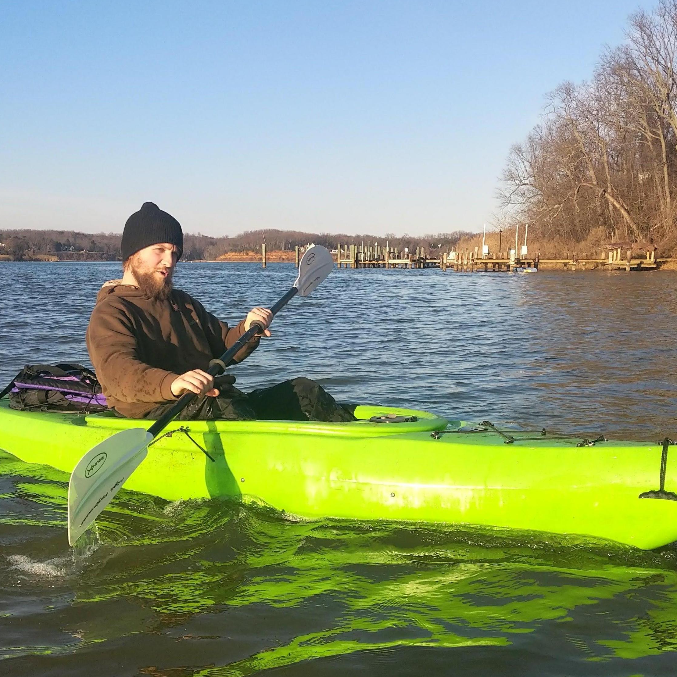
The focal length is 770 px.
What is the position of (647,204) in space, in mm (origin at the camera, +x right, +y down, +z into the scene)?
(14828, -6402, 37213)

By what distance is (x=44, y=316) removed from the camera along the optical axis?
17809 mm

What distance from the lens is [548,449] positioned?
348 centimetres

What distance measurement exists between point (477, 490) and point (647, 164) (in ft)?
126

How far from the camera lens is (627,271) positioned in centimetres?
3339

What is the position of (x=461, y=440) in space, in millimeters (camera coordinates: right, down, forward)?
(594, 494, 3705)

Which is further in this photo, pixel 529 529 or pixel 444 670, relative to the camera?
pixel 529 529

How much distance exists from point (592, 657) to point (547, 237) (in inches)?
1717

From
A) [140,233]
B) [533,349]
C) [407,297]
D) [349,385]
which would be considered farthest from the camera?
[407,297]

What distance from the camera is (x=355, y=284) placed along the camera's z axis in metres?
37.6

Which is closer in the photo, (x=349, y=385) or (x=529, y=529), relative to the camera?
(x=529, y=529)

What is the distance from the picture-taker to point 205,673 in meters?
2.42

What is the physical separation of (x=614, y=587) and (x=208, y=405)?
2261mm

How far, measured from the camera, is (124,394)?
12.9 ft

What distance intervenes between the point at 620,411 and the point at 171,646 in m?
4.75

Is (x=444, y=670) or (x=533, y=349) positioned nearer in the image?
(x=444, y=670)

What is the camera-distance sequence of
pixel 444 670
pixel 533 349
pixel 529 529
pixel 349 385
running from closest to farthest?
pixel 444 670 < pixel 529 529 < pixel 349 385 < pixel 533 349

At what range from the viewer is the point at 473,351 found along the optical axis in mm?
10887

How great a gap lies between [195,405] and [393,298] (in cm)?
2140

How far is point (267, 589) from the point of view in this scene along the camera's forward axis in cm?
308

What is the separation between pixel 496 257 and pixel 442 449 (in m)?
46.3

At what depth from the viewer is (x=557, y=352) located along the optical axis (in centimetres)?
1031

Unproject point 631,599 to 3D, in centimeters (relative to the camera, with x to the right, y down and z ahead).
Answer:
(112, 100, 290)
